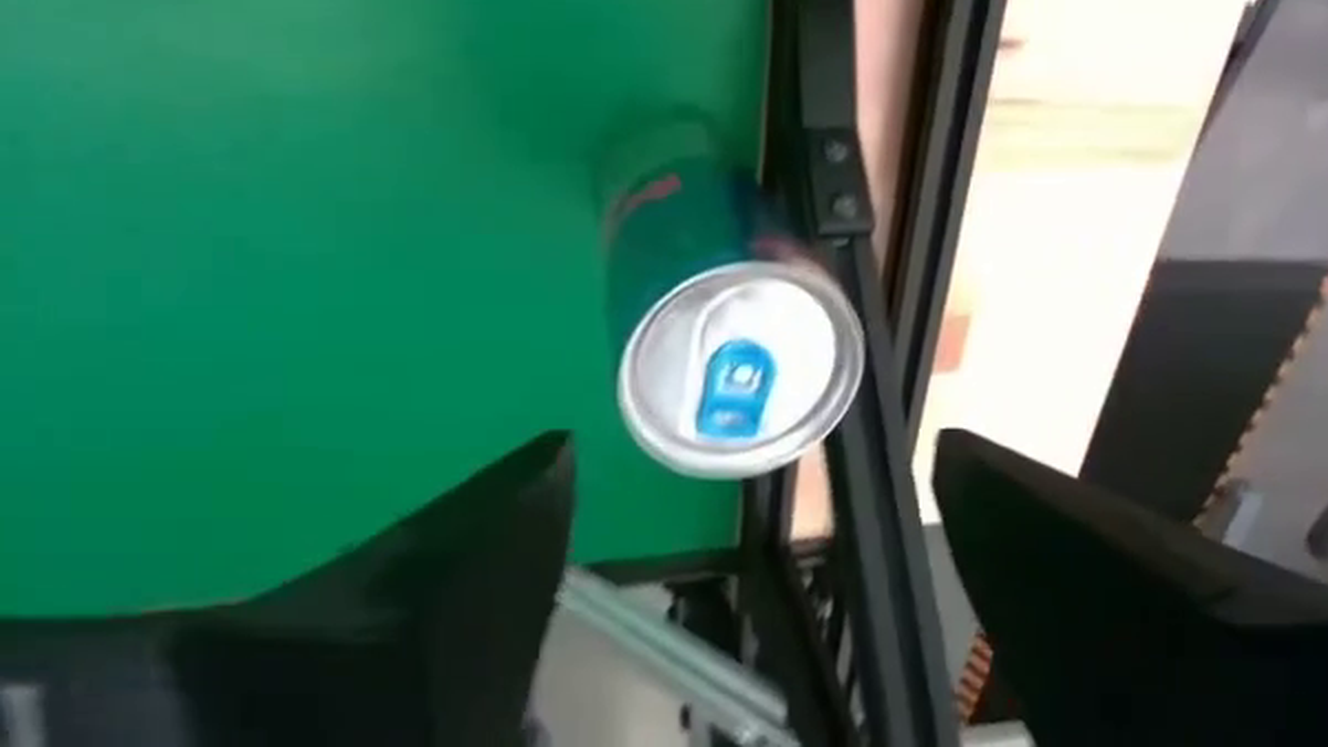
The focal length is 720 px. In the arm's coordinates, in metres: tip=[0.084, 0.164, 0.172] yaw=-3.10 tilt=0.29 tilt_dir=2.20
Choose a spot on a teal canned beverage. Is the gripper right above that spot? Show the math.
Teal canned beverage: at (736, 376)
Spot straight below the gripper: (723, 318)
Offset right in the picture ≈ 0.002 m
Offset up in the picture ≈ -0.014 m
Picture right, in the arm's axes = (cos(yaw), sin(yaw)) = (cos(-3.10), sin(-3.10)) = (-0.999, -0.042)
Picture up, in the arm's axes = (-sin(yaw), cos(yaw)) = (0.042, -0.999)
Move = offset right * picture right + offset up * picture up = 0.002 * (-0.999, -0.042) + (-0.014) * (0.042, -0.999) = (-0.003, 0.014) m
Target = tip + move = (0.084, 0.164) + (-0.003, 0.014) = (0.081, 0.178) m
Length of the move = sqrt((-0.003)^2 + 0.014^2) = 0.014 m
Lined up (within 0.02 m)? 0.014 < 0.02, so yes
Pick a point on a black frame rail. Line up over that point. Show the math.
Black frame rail: at (823, 173)
Spot straight below the gripper: (723, 318)
Offset right in the picture ≈ 0.045 m
Offset up in the picture ≈ -0.003 m
Picture right, in the arm's axes = (cos(yaw), sin(yaw)) = (cos(-3.10), sin(-3.10)) = (-0.999, -0.042)
Picture up, in the arm's axes = (-sin(yaw), cos(yaw)) = (0.042, -0.999)
Move = offset right * picture right + offset up * picture up = 0.045 * (-0.999, -0.042) + (-0.003) * (0.042, -0.999) = (-0.045, 0.001) m
Target = tip + move = (0.084, 0.164) + (-0.045, 0.001) = (0.039, 0.165) m
Length of the move = sqrt((-0.045)^2 + 0.001^2) = 0.045 m
Already lined up (within 0.02 m)? 0.045 >= 0.02, so no
